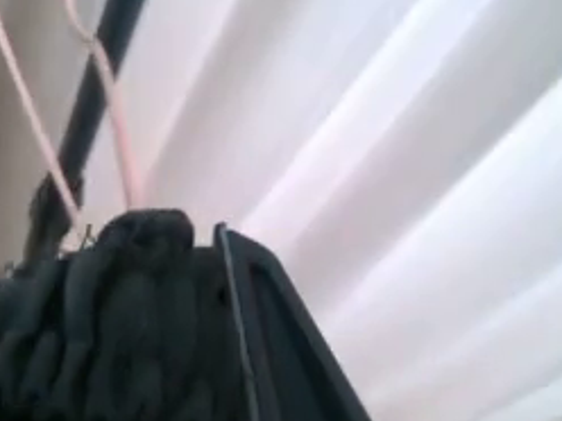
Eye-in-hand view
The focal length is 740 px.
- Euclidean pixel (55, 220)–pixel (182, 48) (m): 0.289
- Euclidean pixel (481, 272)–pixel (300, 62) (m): 0.373
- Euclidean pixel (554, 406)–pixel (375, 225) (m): 0.544
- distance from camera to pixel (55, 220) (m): 0.508
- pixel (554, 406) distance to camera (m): 1.205
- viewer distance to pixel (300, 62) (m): 0.714
